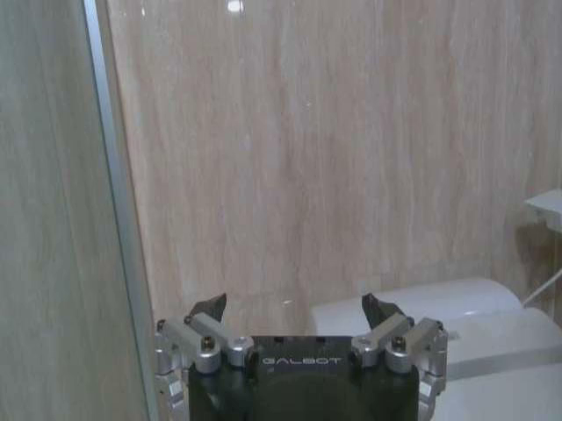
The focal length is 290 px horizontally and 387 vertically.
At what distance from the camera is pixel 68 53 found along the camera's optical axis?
22.75 inches

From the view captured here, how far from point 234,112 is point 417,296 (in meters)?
0.52

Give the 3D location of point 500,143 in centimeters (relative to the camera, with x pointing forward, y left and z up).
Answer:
(70.8, -54.1, 13.4)

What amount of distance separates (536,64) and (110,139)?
100.5 centimetres

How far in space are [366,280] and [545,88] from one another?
56.6 centimetres

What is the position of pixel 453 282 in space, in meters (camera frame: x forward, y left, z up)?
(0.675, -0.403, -0.122)

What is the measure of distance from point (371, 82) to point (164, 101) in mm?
477

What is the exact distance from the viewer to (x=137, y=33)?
0.63 meters

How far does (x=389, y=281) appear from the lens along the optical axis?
2.392ft

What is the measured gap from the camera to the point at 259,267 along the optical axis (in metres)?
0.70

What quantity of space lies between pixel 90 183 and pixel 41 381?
0.38 metres

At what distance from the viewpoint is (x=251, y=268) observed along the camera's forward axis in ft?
2.29

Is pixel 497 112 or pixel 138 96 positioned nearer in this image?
pixel 138 96

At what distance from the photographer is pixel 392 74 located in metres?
0.67

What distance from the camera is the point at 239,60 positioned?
0.64 meters

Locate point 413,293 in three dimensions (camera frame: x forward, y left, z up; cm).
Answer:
(64.6, -29.3, -13.4)

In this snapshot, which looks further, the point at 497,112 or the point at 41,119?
the point at 497,112

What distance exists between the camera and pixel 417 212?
71.5 centimetres

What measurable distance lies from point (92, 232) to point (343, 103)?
0.60 m

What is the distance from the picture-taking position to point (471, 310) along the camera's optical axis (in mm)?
545
